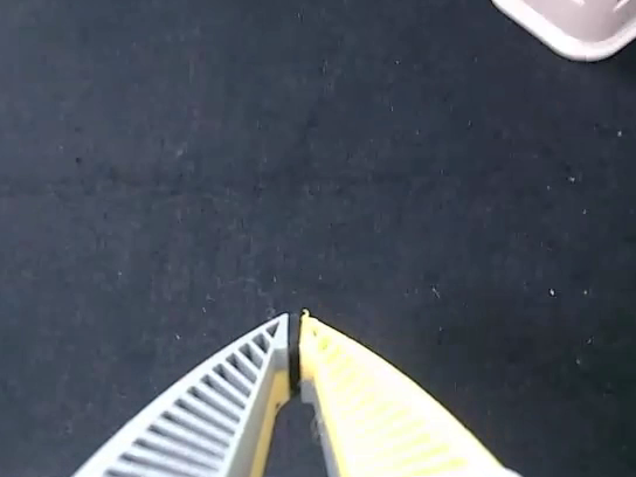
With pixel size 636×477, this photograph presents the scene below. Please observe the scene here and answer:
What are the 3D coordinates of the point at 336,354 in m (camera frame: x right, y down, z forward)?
(0.004, 0.025, 0.113)

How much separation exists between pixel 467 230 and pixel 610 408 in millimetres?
77

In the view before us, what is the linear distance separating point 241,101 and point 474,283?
0.424 feet

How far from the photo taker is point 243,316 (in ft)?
0.669

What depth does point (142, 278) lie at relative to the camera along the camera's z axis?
8.49 inches

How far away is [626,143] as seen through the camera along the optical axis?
21.0 cm

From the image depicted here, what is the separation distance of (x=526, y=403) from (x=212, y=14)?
222mm

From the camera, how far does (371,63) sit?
0.240 metres

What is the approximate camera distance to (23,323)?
0.215m

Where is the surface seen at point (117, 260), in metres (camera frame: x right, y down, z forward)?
(-0.082, 0.009, 0.220)

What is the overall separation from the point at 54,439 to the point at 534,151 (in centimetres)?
21.4

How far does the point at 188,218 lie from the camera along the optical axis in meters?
0.223

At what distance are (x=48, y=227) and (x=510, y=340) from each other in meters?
0.193

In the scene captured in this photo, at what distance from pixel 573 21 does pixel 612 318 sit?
0.128 meters

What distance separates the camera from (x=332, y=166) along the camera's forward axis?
0.732 feet

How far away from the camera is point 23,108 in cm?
25.6

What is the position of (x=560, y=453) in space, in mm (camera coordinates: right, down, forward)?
(79, 70, 173)

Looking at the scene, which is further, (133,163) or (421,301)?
(133,163)

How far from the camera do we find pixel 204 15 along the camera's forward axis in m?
0.263
